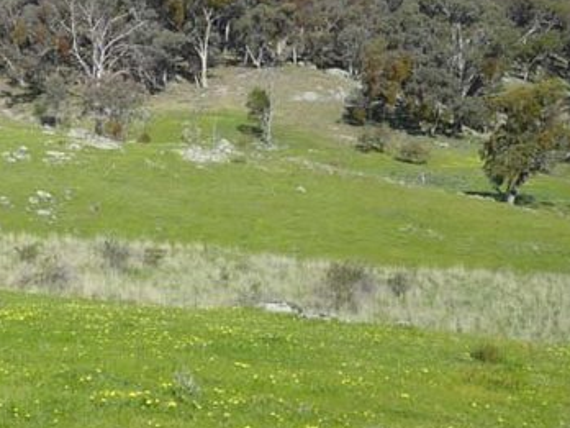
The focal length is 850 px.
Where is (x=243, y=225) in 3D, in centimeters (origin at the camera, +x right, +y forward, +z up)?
(-294, 5980, -80)

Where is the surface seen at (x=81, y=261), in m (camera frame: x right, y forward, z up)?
(-10.88, 44.87, -2.58)

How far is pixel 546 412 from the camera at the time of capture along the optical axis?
61.7 feet

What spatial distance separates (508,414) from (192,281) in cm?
2712

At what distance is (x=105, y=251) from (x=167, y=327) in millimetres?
23006

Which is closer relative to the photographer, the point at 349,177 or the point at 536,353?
the point at 536,353

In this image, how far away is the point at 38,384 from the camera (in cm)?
1655

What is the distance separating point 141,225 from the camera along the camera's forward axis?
187ft

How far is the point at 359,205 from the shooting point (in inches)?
2654

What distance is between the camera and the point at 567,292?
159 ft

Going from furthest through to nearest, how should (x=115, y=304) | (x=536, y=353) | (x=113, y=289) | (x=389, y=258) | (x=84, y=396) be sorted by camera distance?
(x=389, y=258) > (x=113, y=289) > (x=115, y=304) > (x=536, y=353) > (x=84, y=396)

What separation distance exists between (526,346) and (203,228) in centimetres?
3334

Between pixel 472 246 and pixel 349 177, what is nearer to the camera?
pixel 472 246

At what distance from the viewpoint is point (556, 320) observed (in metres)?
42.3

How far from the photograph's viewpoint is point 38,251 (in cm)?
4665

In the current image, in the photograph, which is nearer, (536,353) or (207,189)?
(536,353)

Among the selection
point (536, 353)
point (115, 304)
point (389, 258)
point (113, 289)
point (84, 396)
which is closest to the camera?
point (84, 396)

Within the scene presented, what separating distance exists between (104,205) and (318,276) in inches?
770

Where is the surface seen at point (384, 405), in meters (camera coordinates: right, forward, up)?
(1.95, 17.93, -3.86)

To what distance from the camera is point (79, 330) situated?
23.1 m

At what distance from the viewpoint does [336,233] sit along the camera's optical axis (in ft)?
198

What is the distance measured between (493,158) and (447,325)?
151ft

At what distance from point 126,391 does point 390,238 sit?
45.2 metres
